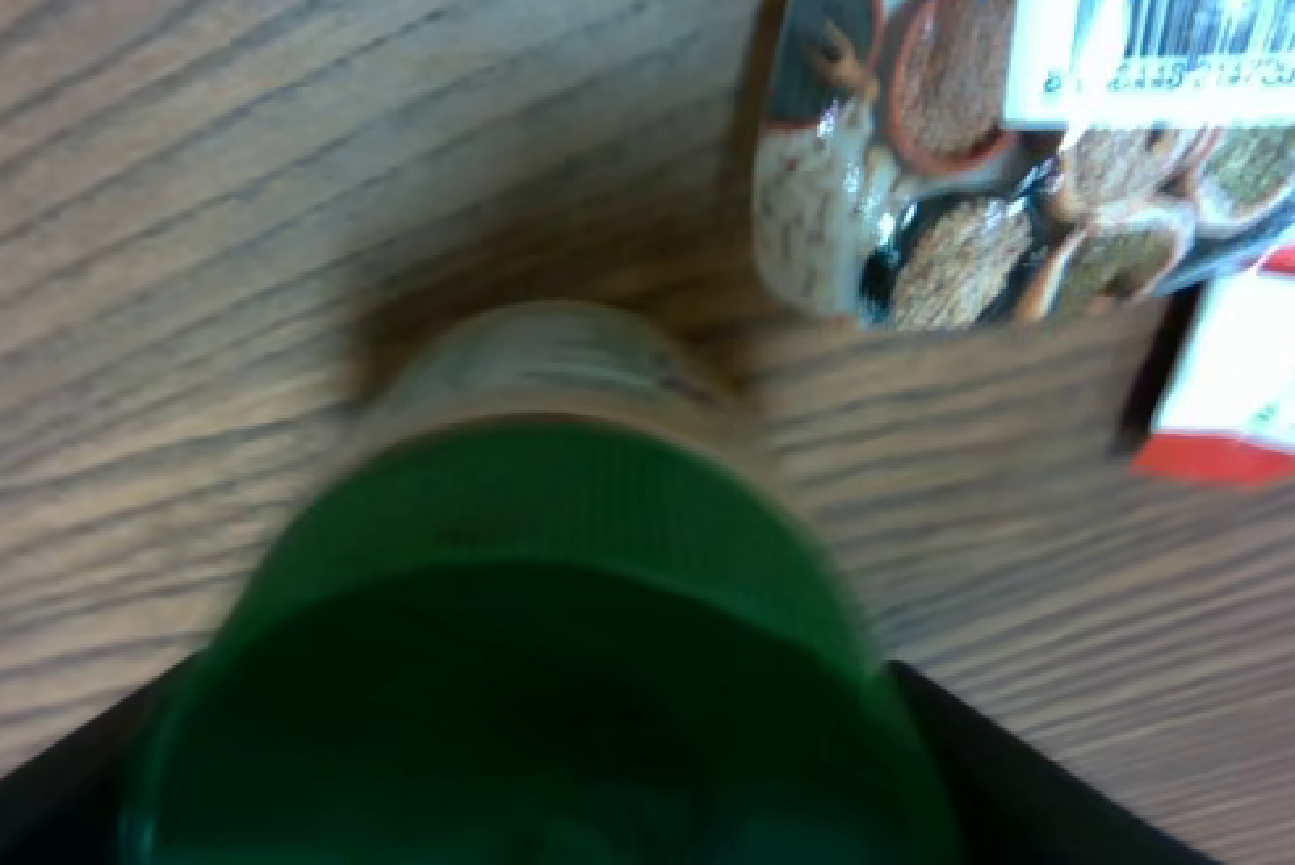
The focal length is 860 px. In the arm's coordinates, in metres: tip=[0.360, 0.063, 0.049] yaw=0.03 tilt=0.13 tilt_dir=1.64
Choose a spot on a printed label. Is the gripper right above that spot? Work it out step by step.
Printed label: at (1199, 22)
Spot straight below the gripper: (560, 497)
Gap right in the picture ≈ 0.066 m
Gap up in the picture ≈ 0.072 m
Picture right, in the arm's axes = (cos(yaw), sin(yaw)) = (cos(0.03), sin(0.03)) = (1.000, 0.030)
Picture up, in the arm's axes = (-sin(yaw), cos(yaw)) = (-0.030, 1.000)
Move = gap right × picture right + gap up × picture up = 0.066 × (1.000, 0.030) + 0.072 × (-0.030, 1.000) = (0.064, 0.074) m
Target = tip + move = (0.360, 0.063) + (0.064, 0.074) = (0.424, 0.137) m
Distance to move = √(0.064² + 0.074²) = 0.098 m
Lined up (within 0.02 m)? 0.098 ≥ 0.02, so no
